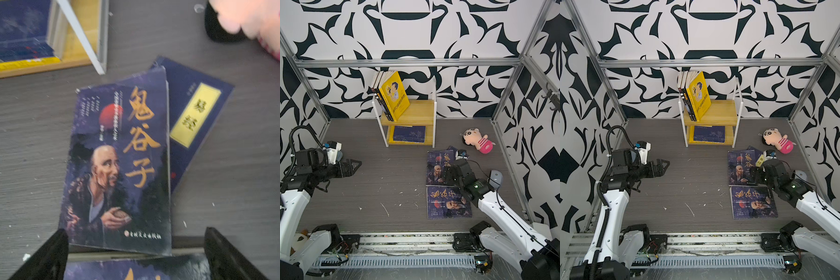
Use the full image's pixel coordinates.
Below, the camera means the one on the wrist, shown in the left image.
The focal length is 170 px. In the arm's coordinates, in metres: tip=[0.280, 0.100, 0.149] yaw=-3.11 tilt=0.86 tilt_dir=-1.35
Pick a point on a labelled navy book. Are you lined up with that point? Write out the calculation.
Labelled navy book: pixel (196, 114)
Spot straight below the gripper: (155, 222)
Gap right in the picture ≈ 0.063 m
Gap up in the picture ≈ 0.129 m
Picture right, in the arm's axes = (cos(yaw), sin(yaw)) = (cos(-3.11), sin(-3.11)) = (-1.000, -0.032)
Picture up, in the arm's axes = (-sin(yaw), cos(yaw)) = (0.032, -1.000)
Move = gap right · picture right + gap up · picture up = 0.063 · (-1.000, -0.032) + 0.129 · (0.032, -1.000) = (-0.059, -0.131) m
Target = tip + move = (0.280, 0.100) + (-0.059, -0.131) = (0.221, -0.031) m
Length of the move = √((-0.059)² + (-0.131)²) = 0.144 m
Lined up (within 0.02 m)? 0.144 ≥ 0.02, so no
